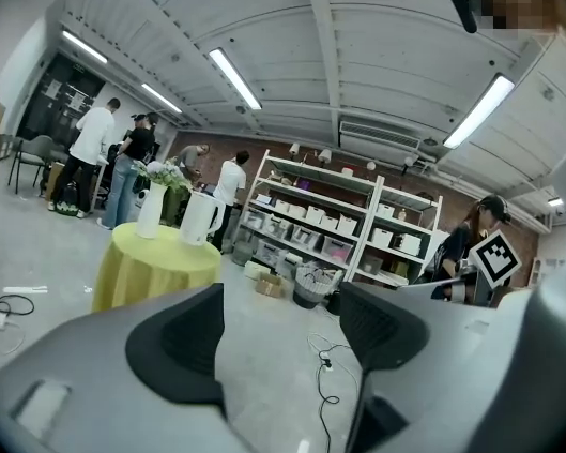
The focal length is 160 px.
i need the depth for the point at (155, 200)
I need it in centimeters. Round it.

About 55 cm

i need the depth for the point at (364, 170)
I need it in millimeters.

About 2690 mm

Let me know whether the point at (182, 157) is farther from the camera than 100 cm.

Yes

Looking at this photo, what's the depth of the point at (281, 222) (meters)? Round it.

About 2.40 m

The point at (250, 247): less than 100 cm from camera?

No

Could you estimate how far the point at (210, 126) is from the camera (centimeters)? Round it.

About 404 cm

